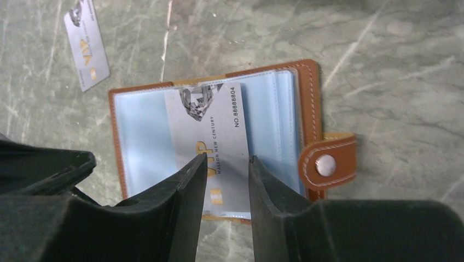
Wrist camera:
From the camera, how far is the grey-white VIP card near (81,23)?
Answer: 0.241m
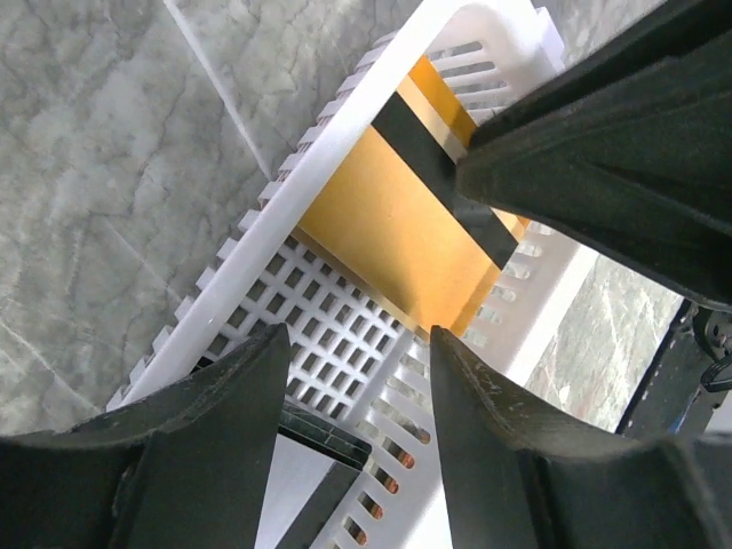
From the camera, how far is the white slotted basket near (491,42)?
Answer: 0.132m
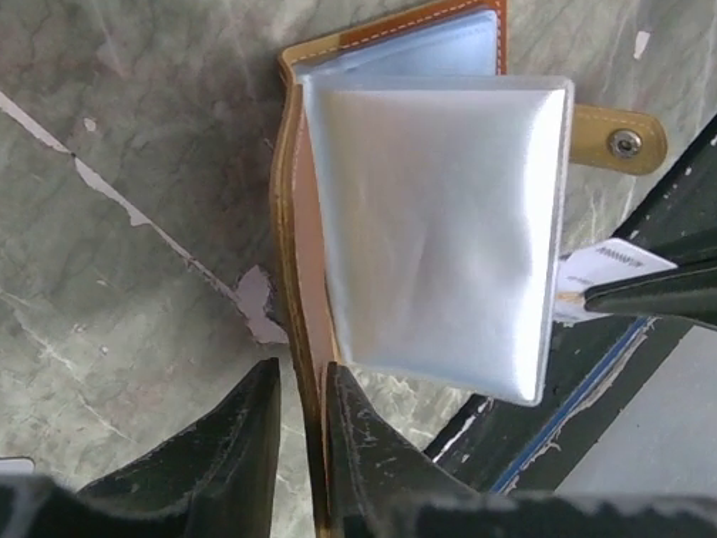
From the camera, how far is the white card?
Answer: 0.165m
